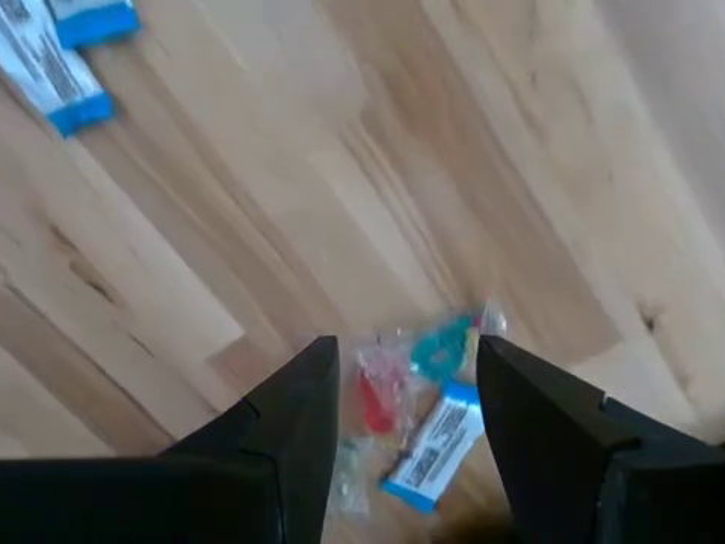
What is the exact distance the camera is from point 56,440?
0.315 m

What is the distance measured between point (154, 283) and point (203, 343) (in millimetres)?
43

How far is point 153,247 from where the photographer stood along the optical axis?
25.7cm

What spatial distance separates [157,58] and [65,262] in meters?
0.122

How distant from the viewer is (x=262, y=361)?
0.910 ft

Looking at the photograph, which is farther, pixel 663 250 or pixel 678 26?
pixel 663 250

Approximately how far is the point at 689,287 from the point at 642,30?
0.123 metres

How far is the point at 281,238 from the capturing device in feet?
0.816

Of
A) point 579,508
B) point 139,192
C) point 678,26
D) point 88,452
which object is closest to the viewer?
point 579,508

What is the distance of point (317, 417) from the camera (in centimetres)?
7.9

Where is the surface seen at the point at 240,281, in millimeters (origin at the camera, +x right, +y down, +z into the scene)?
(-64, 5, 260)

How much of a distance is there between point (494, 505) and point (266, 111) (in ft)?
0.860

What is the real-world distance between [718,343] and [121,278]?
0.315 metres

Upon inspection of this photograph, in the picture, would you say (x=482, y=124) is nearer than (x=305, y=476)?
No

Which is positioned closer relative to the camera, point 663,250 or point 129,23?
point 129,23

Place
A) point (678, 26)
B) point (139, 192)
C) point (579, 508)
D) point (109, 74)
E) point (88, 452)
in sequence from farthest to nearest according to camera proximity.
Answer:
point (88, 452)
point (139, 192)
point (109, 74)
point (678, 26)
point (579, 508)

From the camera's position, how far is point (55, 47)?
0.212m

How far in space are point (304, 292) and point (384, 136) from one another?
3.53 inches

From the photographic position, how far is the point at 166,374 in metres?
0.287

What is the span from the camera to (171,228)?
253 millimetres

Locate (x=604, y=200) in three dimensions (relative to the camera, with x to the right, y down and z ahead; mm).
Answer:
(113, -33, 227)

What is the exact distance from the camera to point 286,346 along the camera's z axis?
272mm

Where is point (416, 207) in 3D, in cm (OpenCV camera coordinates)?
(2.6, -3.1, 23.7)
